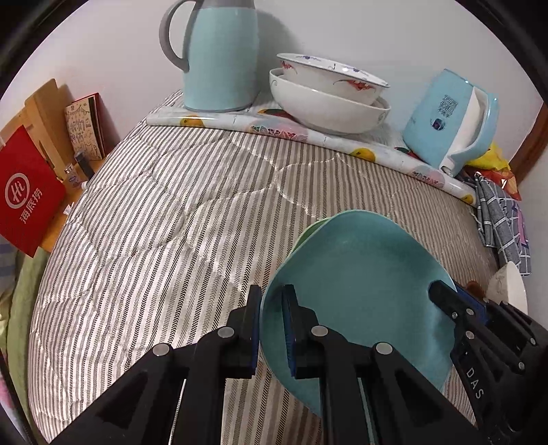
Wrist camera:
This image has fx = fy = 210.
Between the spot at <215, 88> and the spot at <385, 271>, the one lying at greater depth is the spot at <215, 88>.
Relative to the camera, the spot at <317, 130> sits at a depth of 260 mm.
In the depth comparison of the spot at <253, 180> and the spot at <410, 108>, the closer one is the spot at <253, 180>.
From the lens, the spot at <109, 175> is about 208 mm away.
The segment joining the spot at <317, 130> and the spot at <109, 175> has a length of 289 mm.
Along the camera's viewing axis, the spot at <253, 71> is 261 mm out.
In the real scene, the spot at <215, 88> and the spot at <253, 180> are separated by 178 mm, point to point.
